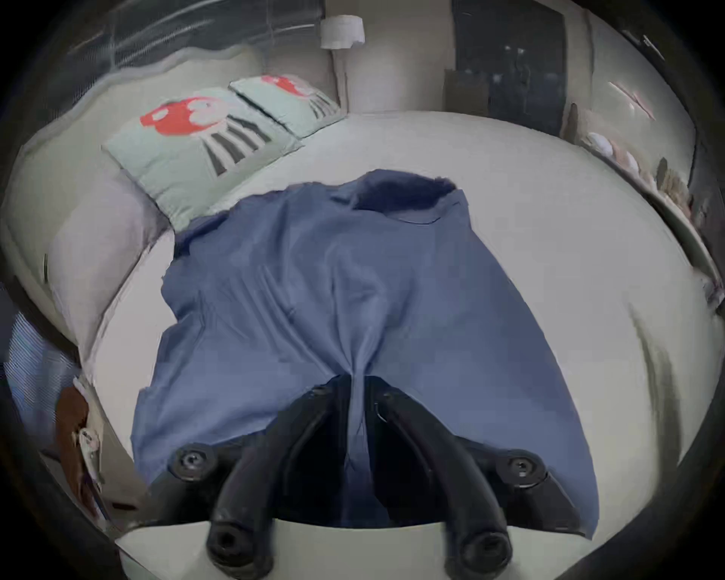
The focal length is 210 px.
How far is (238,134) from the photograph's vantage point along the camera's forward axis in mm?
334

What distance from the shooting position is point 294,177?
1.139 feet

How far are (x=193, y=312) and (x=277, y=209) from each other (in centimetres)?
15.9

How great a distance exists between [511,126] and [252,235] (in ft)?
4.33

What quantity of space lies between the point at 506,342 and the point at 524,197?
240 mm

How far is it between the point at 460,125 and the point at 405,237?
753mm

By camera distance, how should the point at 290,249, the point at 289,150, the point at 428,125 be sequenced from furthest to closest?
1. the point at 428,125
2. the point at 289,150
3. the point at 290,249

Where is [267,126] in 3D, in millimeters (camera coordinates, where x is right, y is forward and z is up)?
(-235, 393, 401)

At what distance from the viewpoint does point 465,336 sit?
5.71 inches

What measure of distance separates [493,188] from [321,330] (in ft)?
0.98

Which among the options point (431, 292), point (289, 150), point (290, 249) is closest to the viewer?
point (431, 292)

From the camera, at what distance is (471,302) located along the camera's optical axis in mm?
159

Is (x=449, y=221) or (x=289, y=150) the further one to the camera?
(x=289, y=150)

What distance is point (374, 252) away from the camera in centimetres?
19.7

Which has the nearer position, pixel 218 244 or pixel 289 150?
pixel 218 244

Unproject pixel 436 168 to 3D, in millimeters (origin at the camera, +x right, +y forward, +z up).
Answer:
(121, 306, 199)

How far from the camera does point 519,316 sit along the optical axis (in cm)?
14.6

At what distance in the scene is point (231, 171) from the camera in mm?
330

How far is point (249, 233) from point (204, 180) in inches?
8.44

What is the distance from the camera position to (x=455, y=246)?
194 mm

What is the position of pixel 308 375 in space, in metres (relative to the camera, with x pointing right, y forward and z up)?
(-0.039, 0.141, -0.061)

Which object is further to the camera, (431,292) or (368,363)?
(431,292)

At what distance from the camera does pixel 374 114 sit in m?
0.85
